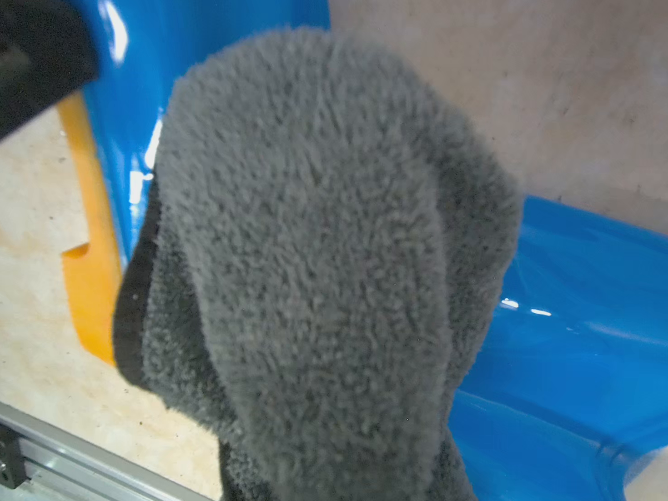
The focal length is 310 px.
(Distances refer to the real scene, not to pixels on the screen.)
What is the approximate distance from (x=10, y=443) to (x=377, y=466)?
40.1 centimetres

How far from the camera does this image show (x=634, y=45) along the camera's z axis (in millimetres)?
101

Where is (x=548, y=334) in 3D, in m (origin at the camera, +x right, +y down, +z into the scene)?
(0.093, 0.034, 0.123)

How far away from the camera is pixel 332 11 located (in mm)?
127

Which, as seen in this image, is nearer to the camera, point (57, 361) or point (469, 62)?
point (469, 62)

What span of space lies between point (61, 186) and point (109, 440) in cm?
19.5

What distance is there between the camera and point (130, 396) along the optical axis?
234 millimetres

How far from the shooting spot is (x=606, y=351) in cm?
11.8

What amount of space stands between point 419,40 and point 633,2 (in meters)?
0.070

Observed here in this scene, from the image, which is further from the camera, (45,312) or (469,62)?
(45,312)

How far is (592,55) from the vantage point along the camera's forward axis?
10.5cm

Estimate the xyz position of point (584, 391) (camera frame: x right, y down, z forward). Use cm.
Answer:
(11.2, 5.9, 12.5)

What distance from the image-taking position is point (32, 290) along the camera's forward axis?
0.750ft

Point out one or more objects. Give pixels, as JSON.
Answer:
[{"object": "dark grey cloth", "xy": [318, 244]}]

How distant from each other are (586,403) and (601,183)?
91 mm

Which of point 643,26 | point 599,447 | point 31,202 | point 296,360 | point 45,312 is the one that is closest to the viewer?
point 296,360

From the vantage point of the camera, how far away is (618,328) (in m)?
0.116

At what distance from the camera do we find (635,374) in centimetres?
11.7
